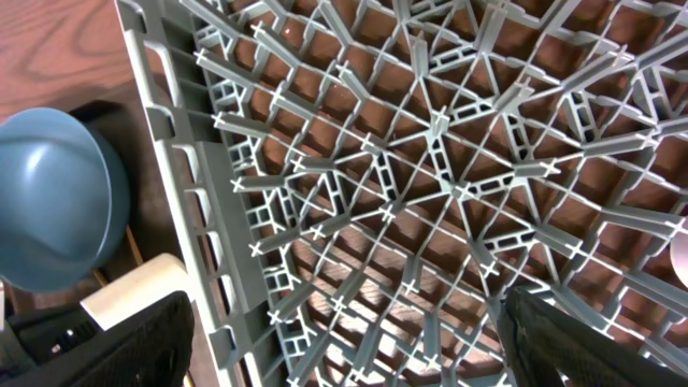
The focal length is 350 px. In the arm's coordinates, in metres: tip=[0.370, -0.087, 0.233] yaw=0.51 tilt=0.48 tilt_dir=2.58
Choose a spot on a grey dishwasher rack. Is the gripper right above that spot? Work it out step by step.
Grey dishwasher rack: at (430, 161)
Where the gripper would land: (404, 228)
Error right in the picture ~ 0.023 m
Error up in the picture ~ 0.061 m
Picture right, in the arm's axes = (cos(yaw), sin(yaw)) = (cos(0.51), sin(0.51)) = (0.873, 0.488)
Picture up, in the arm's axes = (-sin(yaw), cos(yaw)) = (-0.488, 0.873)
Move = error right * picture right + error up * picture up = 0.023 * (0.873, 0.488) + 0.061 * (-0.488, 0.873) = (-0.010, 0.064) m
New position = tip + move = (0.370, -0.087) + (-0.010, 0.064) = (0.360, -0.023) m
Distance to move = sqrt((-0.010)**2 + 0.064**2) = 0.065 m
Lined up (within 0.02 m)? 0.065 >= 0.02, so no
